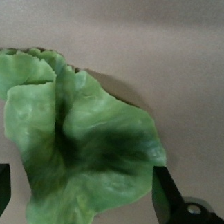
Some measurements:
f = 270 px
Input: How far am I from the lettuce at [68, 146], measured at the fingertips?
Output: About 3.0 centimeters from the lettuce at [68, 146].
